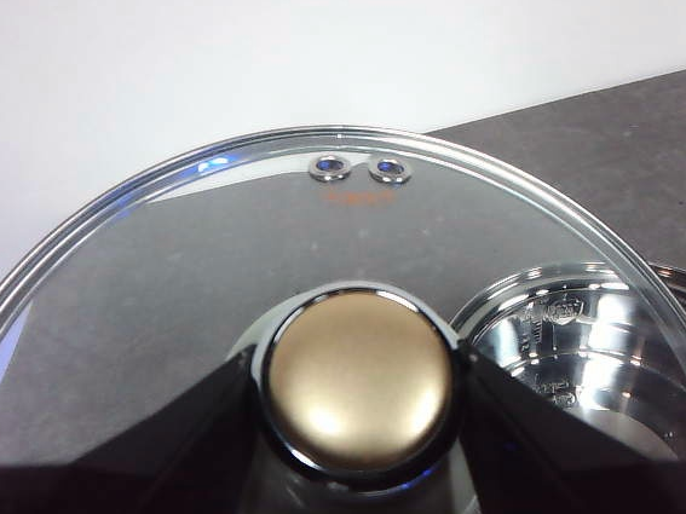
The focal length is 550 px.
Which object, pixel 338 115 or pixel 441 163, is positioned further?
pixel 338 115

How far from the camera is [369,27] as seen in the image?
73.8cm

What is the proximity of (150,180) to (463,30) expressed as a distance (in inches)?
26.49

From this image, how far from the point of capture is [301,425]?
0.103 meters

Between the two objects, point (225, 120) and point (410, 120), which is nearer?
point (225, 120)

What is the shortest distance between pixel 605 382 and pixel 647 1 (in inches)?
26.02

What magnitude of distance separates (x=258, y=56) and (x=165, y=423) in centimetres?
71.2

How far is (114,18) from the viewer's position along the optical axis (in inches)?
26.30

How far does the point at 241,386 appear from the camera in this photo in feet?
0.354

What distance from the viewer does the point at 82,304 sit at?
645 millimetres

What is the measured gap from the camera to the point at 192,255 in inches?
24.16

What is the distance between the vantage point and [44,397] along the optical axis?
58.0cm

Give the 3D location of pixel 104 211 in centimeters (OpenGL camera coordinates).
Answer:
(-8.5, 1.6, -19.9)

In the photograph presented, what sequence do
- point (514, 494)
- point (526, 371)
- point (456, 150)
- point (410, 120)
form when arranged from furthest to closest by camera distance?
point (410, 120) > point (526, 371) > point (456, 150) > point (514, 494)

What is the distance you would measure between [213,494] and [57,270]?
12.6 centimetres

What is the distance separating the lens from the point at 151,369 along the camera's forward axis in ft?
1.951

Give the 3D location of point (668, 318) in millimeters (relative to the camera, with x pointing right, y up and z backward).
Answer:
(108, -21, -181)
